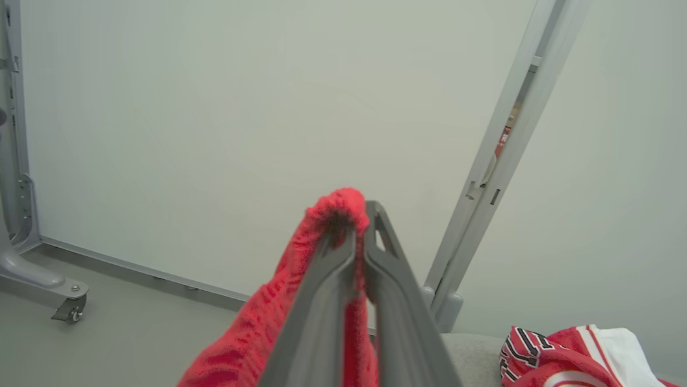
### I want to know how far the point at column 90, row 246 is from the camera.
It's 775 mm away.

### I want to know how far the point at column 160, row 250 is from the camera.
It's 759 mm away.

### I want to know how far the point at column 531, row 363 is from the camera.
It's 340 mm away.

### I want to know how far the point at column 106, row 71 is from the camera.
It's 621 mm away.

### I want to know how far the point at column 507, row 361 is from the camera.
It's 374 mm away.

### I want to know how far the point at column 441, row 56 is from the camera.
It's 564 mm away.

